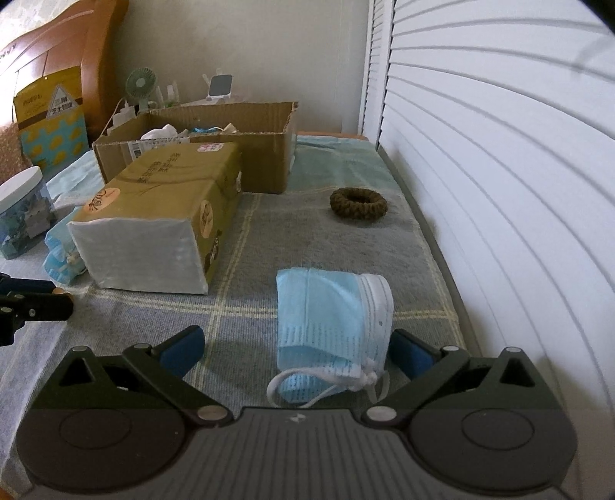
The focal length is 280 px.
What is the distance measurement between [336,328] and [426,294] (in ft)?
0.304

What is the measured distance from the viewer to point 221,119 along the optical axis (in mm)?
341

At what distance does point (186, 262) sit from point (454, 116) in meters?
0.234

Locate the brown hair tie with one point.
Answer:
[358, 204]

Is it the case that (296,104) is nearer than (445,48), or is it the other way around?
(445,48)

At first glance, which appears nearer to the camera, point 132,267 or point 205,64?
point 132,267

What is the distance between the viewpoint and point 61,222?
171 mm

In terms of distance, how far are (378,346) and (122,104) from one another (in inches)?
40.19

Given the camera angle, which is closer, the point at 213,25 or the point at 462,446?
the point at 462,446

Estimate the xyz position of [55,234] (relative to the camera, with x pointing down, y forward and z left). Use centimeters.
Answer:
(-2.3, 16.1, 18.6)

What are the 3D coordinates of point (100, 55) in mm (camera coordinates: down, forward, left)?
(-670, 563, 634)

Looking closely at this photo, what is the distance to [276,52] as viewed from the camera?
0.744 m

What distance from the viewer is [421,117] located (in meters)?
0.263

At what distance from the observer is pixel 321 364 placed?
10.4cm

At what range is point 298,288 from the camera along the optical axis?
0.128 metres

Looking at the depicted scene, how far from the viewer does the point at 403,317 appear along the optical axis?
0.533 ft

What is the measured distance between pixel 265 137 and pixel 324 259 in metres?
0.123

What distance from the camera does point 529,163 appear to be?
0.109m
